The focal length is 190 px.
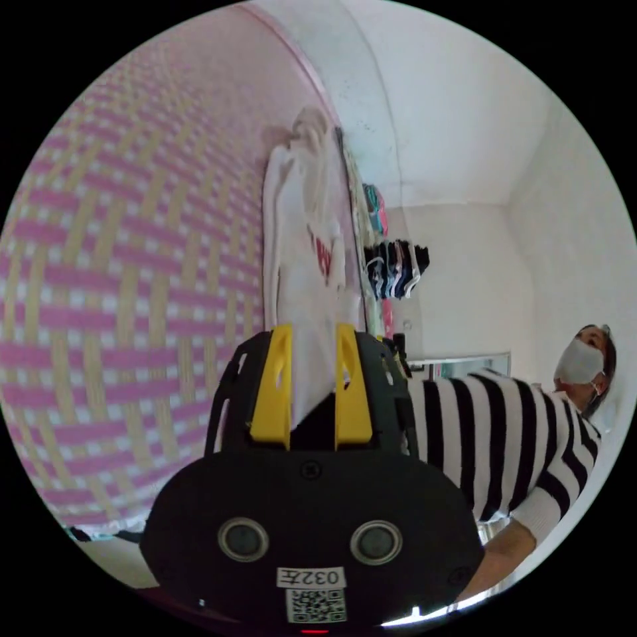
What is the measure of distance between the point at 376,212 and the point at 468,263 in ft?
3.816

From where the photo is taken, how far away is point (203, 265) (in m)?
0.138

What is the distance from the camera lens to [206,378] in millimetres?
137

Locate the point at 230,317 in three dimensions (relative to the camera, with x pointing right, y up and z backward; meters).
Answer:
(-0.087, 0.008, -0.167)

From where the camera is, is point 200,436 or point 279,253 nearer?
point 200,436

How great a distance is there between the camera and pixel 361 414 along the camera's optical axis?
68 millimetres

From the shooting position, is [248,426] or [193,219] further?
[193,219]

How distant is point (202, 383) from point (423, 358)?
2095 millimetres

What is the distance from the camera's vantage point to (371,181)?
5.169 feet

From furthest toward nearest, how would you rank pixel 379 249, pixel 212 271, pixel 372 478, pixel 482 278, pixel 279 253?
1. pixel 482 278
2. pixel 379 249
3. pixel 279 253
4. pixel 212 271
5. pixel 372 478

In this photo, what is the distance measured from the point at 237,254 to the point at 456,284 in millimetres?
2185

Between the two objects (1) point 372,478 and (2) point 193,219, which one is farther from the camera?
(2) point 193,219

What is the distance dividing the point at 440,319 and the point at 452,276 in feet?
1.632

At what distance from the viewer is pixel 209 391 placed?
13.8cm

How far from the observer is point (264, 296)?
0.215 meters

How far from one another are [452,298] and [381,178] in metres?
1.462

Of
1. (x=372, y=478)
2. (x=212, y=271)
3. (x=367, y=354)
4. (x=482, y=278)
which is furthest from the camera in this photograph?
(x=482, y=278)

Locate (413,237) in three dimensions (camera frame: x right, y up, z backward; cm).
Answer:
(106.0, 100.6, -186.1)

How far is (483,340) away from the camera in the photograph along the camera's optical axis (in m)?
1.546

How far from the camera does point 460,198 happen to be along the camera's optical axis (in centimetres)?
153.9

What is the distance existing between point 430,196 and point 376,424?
2540 mm

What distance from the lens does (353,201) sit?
95.6 cm

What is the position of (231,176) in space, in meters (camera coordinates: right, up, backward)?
(-0.103, 0.170, -0.159)
